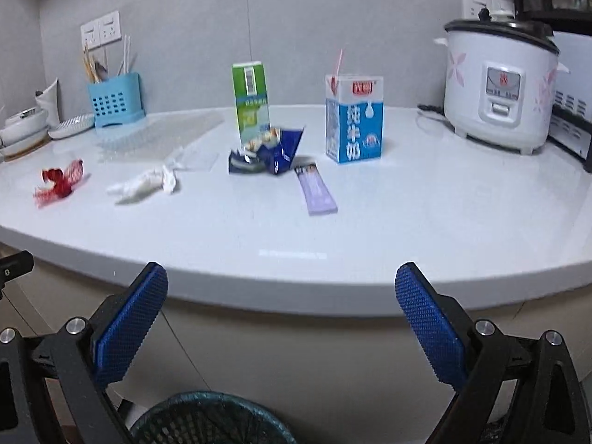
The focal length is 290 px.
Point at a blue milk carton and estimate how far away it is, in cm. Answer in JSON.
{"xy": [354, 120], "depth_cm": 33.5}
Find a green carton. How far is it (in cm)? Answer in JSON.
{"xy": [250, 101], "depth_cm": 41.2}
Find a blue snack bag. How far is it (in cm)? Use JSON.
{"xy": [270, 155], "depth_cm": 32.1}
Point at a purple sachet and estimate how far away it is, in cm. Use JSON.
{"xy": [317, 192], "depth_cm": 28.9}
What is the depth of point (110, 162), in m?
0.417
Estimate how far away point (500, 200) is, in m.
0.254
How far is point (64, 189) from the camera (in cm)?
31.4
